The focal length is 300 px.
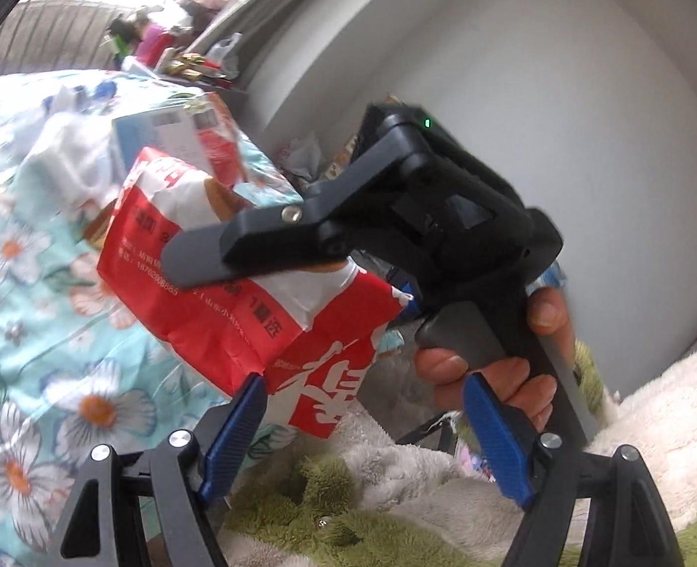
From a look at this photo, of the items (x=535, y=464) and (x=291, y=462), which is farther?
(x=291, y=462)

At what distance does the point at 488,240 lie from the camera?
10.2 cm

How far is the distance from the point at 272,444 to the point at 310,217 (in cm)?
15.6

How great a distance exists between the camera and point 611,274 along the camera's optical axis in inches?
53.34

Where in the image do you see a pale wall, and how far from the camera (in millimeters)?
(559, 93), 1242 millimeters

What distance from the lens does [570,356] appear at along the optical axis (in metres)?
0.12

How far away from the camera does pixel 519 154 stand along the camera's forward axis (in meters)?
1.48

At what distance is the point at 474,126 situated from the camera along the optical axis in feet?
5.09

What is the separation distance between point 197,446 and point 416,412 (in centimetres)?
116.0

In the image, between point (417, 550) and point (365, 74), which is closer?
point (417, 550)

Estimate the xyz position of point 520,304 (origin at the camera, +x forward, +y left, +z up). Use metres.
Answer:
(0.121, -0.077, -0.008)

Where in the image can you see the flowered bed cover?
[40,364]

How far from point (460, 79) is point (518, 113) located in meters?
0.41

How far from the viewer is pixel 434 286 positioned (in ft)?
0.42

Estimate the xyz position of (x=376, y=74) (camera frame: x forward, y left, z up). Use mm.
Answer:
(1673, -171, 1390)

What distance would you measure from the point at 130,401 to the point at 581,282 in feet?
6.71

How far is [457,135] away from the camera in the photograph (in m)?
1.63

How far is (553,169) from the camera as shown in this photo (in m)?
1.41

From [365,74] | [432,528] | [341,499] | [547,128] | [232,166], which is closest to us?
[432,528]
